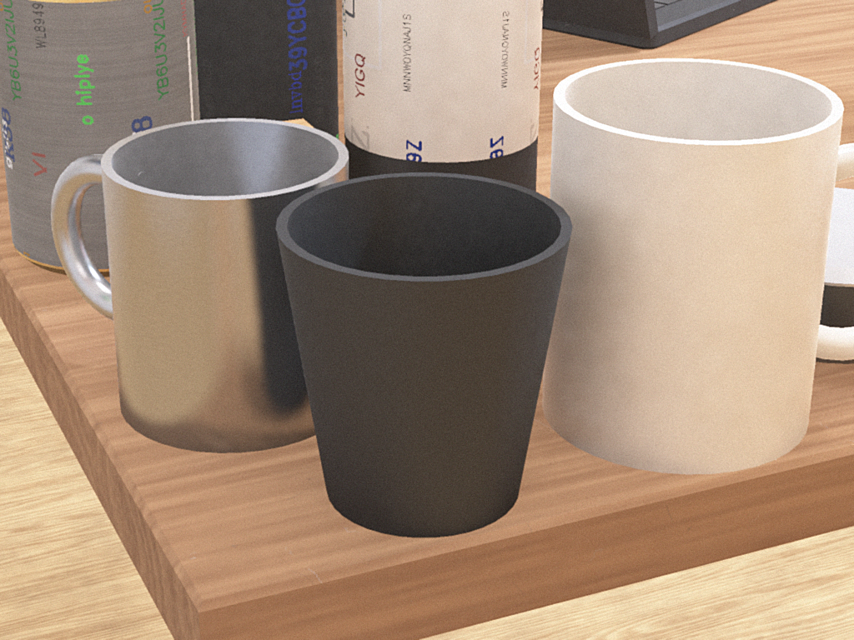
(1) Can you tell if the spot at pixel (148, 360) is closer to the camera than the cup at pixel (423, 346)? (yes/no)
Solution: No.
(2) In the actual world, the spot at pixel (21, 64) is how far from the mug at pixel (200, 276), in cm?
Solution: 15.8
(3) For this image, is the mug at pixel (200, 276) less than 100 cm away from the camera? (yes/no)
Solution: Yes.
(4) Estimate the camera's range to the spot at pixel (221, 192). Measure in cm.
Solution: 55.6
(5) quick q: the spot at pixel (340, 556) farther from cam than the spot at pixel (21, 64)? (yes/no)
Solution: No.
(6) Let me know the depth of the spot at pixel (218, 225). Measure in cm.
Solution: 48.5
